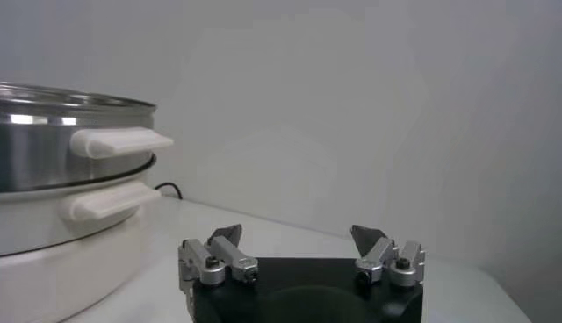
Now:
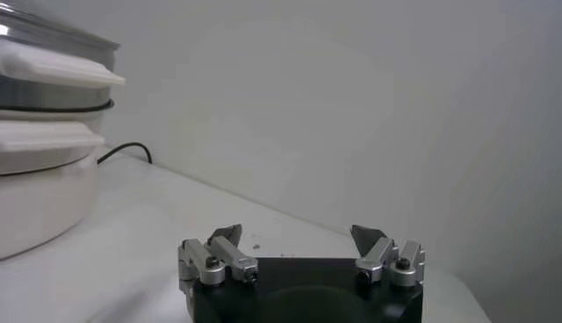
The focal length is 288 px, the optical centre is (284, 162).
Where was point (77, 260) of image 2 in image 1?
[146, 299]
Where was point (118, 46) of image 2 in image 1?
[155, 107]
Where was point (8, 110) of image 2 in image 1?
[91, 183]
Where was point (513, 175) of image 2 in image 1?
[522, 170]
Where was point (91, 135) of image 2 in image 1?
[148, 190]
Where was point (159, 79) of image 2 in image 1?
[181, 121]
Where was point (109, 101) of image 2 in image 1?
[152, 155]
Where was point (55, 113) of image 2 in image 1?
[121, 178]
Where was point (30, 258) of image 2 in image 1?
[108, 302]
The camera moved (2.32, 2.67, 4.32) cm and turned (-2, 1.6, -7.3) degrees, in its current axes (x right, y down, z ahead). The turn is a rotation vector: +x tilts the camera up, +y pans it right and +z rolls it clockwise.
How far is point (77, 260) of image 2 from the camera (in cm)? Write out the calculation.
Same point in image 1: (146, 299)
Lens distortion: small
Corrected for the turn = (146, 299) rotated by (2, -1.6, 7.3) degrees = (122, 270)
Parallax in x = 122 - 77 = 45 px
Pixels from centre = 122 - 284 = -162 px
Depth = (focal length * move right - pixels from centre * move ahead) / parallax = (288 * 2.32 - (-162) * 4.32) / 45 = (668.16 - (-699.84)) / 45 = 1368 / 45 = 30.4 cm
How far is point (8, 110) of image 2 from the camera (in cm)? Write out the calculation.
Same point in image 1: (91, 183)
Lens distortion: small
Corrected for the turn = (91, 183) rotated by (2, -1.6, 7.3) degrees = (79, 148)
Parallax in x = 79 - 8 = 71 px
Pixels from centre = 79 - 284 = -205 px
Depth = (focal length * move right - pixels from centre * move ahead) / parallax = (288 * 2.32 - (-205) * 4.32) / 71 = (668.16 - (-885.6)) / 71 = 1553.76 / 71 = 21.9 cm
